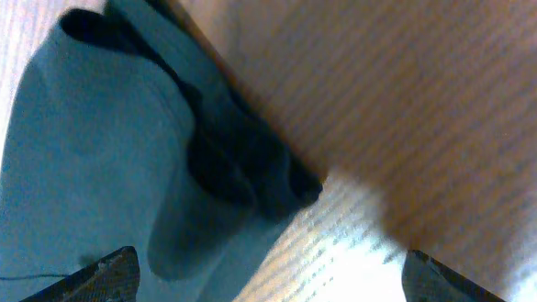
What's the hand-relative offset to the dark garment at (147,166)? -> 0.056 meters to the left / 0.014 meters up / 0.049 meters forward
